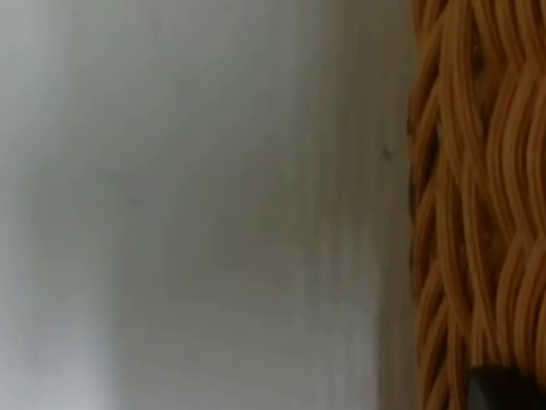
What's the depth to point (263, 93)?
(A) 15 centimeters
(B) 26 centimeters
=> (A)
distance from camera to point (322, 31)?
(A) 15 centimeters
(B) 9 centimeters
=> (A)
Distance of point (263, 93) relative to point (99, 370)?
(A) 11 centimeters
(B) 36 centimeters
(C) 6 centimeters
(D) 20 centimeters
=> (C)
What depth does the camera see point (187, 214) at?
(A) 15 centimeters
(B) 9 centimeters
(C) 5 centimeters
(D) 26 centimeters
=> (A)
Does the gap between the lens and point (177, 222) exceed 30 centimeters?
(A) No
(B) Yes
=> (A)
